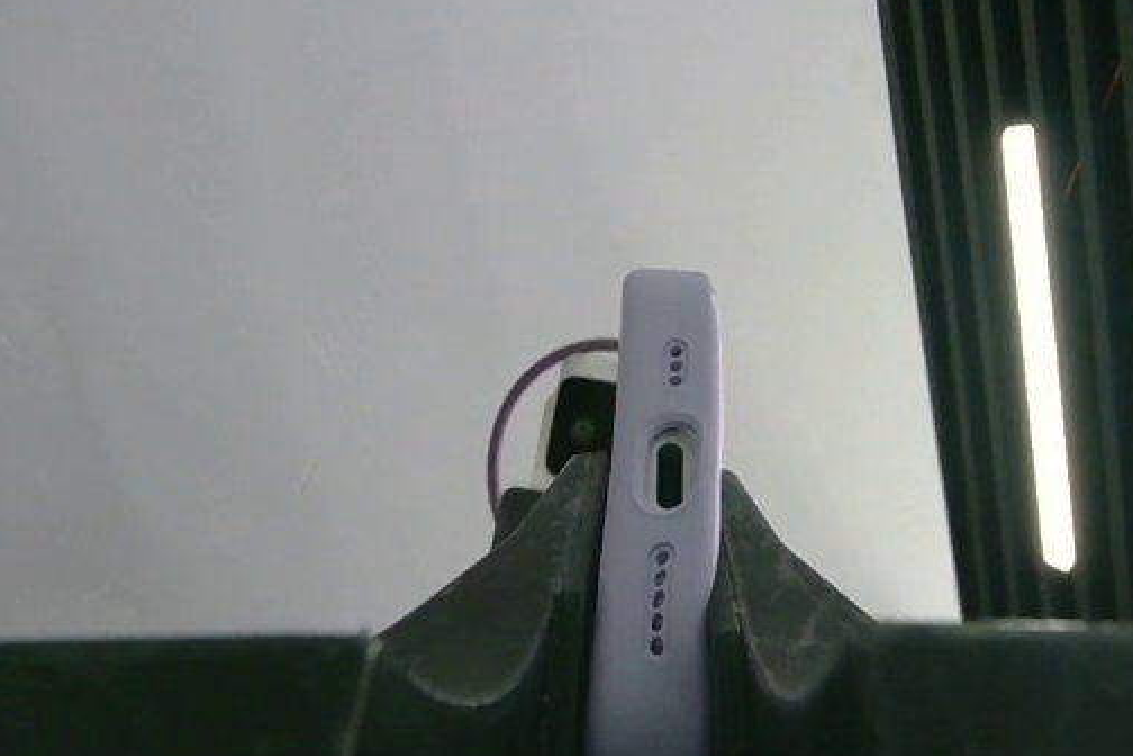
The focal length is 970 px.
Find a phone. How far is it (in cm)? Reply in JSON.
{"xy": [646, 709], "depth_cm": 8.5}
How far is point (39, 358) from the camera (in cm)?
72.9
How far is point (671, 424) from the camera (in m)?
0.11
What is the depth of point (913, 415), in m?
1.00
